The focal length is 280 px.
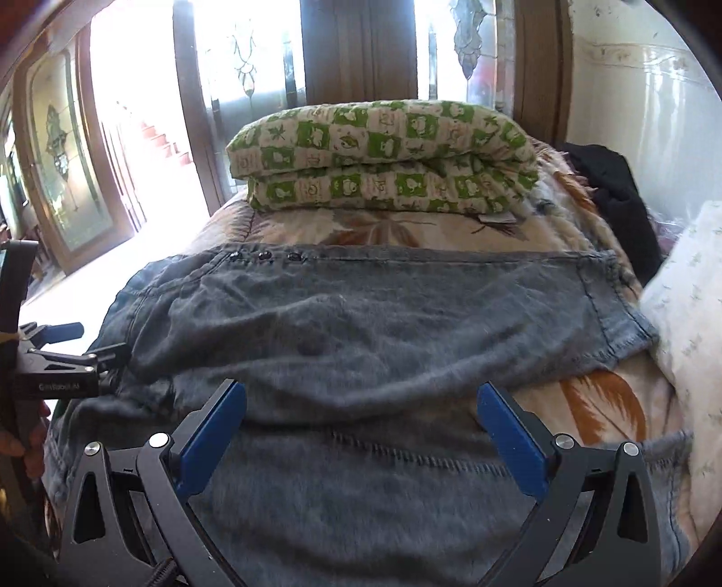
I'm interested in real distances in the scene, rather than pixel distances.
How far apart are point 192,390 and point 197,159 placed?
1.37 meters

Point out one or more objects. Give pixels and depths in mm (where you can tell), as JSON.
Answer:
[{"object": "folded green-and-white quilt", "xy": [384, 158], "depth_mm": 338}, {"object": "white pillow", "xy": [690, 307]}, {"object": "bed", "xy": [406, 230], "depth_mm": 356}, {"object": "pants", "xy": [361, 325], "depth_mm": 219}, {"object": "black garment", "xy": [618, 198]}]

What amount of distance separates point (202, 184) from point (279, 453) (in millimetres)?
1443

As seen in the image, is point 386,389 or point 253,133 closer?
point 386,389

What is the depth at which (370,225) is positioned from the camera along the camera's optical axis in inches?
14.34

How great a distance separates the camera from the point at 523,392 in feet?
0.62

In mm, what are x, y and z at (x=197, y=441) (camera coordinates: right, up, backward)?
(-50, -44, -67)

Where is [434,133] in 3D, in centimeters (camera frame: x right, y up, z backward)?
(9.8, 21.7, -30.5)

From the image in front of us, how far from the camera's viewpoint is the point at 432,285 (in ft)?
0.89

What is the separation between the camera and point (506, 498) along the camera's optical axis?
0.406 feet

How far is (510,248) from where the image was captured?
0.33 meters

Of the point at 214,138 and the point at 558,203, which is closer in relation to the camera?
the point at 558,203

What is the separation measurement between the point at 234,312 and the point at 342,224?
8.11 inches

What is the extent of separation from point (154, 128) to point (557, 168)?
4404mm

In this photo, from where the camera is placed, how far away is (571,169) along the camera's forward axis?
0.39m

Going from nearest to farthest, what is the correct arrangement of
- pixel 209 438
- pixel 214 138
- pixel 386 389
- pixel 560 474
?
pixel 560 474 < pixel 209 438 < pixel 386 389 < pixel 214 138

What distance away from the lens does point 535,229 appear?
1.165 feet

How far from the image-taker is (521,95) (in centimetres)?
66.1
